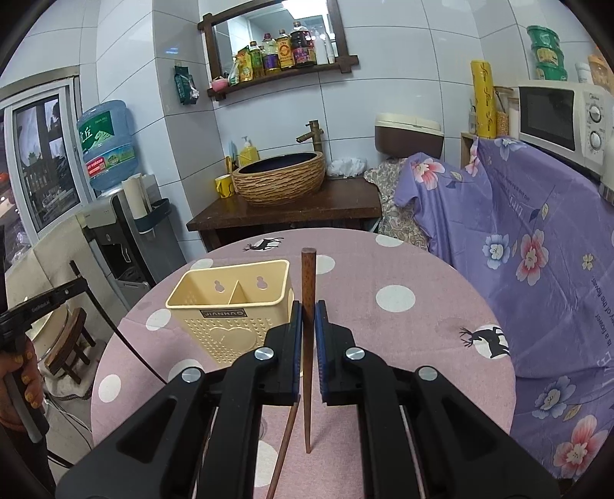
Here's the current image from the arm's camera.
What's the depth to the point at x=155, y=157?
[A] 33.5 in
[B] 66.6 in
Answer:
A
ok so the point at x=139, y=276 and the point at x=478, y=361, which one is further away from the camera in this shot
[A] the point at x=139, y=276
[B] the point at x=478, y=361
Answer:
A
Tell me how far into the scene the point at x=186, y=103 sits, measured from the camera.
[A] 33.1 in
[B] 18.4 in
Answer:
A
For this image, determine the depth of the point at x=179, y=275.
[A] 22.9 in
[B] 10.8 in
Answer:
A
Could you estimate how far the point at x=113, y=266 is from the camera?
[A] 35.5 in
[B] 167.5 in
[C] 77.1 in
Answer:
A
At what distance from the camera does the point at x=359, y=262 appear?
[A] 19.8 in
[B] 34.2 in
Answer:
A
For the log: distance between the point at x=478, y=361 and the point at x=186, y=103?
[A] 77.4 in
[B] 51.5 in
[C] 116.5 in
[D] 175.3 in
Answer:
B
